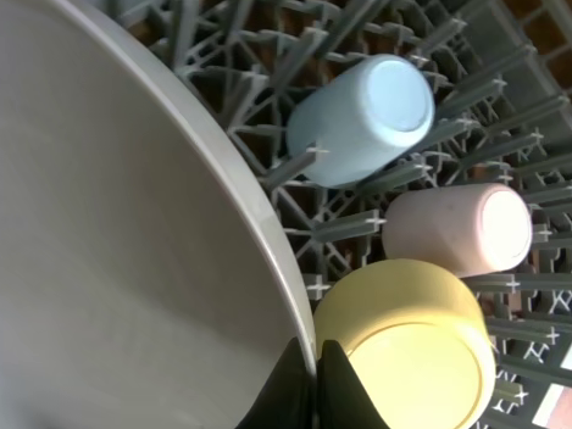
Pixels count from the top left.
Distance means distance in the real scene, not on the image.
1. Give me the direct distance from the spot at pixel (157, 45) to the spot at pixel (528, 272). Reply in plain English.
My estimate is 38.4 centimetres.
2. Give me the direct distance from the spot at pixel (517, 135) to the spot at pixel (290, 404). Reply in plain English.
My estimate is 35.0 centimetres.
3. Give me the direct distance from the spot at pixel (332, 222) to the spot at pixel (525, 238). Reply in plain English.
My estimate is 12.9 centimetres.
4. distance camera the spot at pixel (157, 45)
Reply in plain English.
I'd estimate 27.9 centimetres.
5. What distance separates the spot at pixel (332, 222) from the camera? Reply in plain English.
It's roughly 28.0 centimetres from the lens.
6. As seen in the photo, which lies farther from the camera: the spot at pixel (525, 238) or the spot at pixel (517, 135)? Reply in plain English.
The spot at pixel (517, 135) lies farther out.
7. I need to know which of the spot at pixel (290, 404) and the spot at pixel (528, 272) is farther from the camera. Reply in plain English.
The spot at pixel (528, 272), by depth.
8. What is the distance between the camera and the spot at pixel (338, 326)? Reply in plain English.
Its depth is about 22.6 centimetres.
